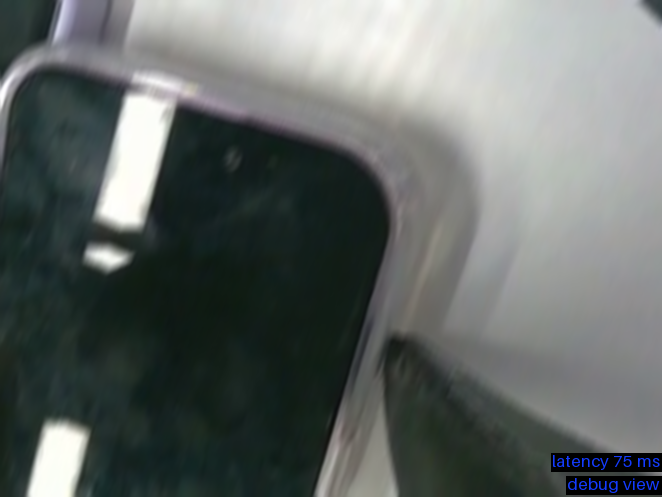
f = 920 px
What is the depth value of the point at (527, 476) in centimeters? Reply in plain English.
I'd estimate 9.1 cm.

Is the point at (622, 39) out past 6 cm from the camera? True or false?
True

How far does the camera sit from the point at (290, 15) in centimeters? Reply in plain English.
The depth is 15.1 cm.

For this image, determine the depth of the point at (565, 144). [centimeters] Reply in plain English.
It's about 13.8 cm away.

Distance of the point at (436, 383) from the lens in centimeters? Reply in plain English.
Looks like 12.1 cm.

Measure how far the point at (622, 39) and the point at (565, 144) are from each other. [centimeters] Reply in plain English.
1.6 cm or so.

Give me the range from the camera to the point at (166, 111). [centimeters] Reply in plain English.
Roughly 14.3 cm.

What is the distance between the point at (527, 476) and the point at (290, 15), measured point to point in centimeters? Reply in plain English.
About 8.9 cm.

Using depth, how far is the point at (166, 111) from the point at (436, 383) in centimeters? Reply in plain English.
They're about 6.0 cm apart.

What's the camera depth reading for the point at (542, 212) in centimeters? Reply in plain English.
About 14.1 cm from the camera.

